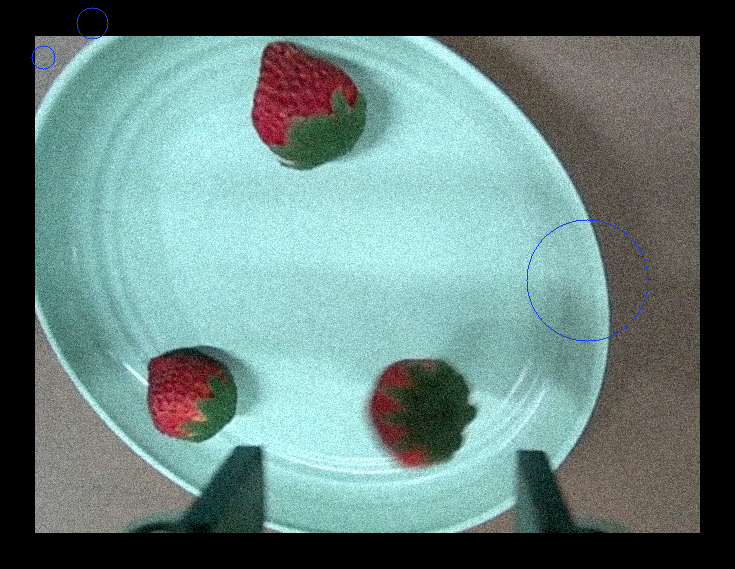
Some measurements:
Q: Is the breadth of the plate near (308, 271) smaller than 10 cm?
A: no
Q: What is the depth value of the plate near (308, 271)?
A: about 22 cm
